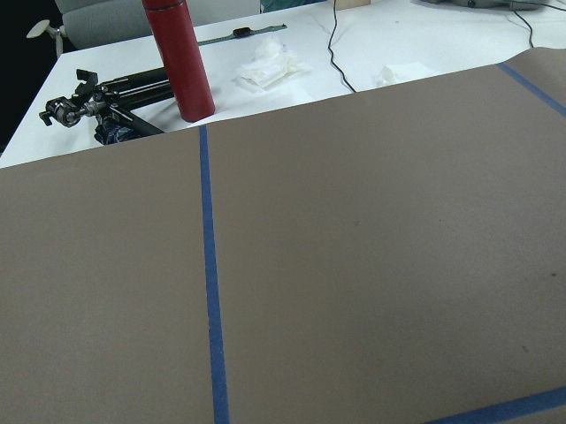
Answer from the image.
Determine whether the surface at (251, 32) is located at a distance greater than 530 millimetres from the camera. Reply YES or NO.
YES.

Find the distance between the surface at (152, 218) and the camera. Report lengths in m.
Around 0.416 metres.

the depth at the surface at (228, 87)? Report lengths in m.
Around 0.818 metres.

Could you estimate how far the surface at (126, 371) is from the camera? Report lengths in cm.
Around 30.1 centimetres.

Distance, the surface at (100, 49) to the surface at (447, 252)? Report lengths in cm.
Around 105.6 centimetres.

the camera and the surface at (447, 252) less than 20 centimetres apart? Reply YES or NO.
NO.

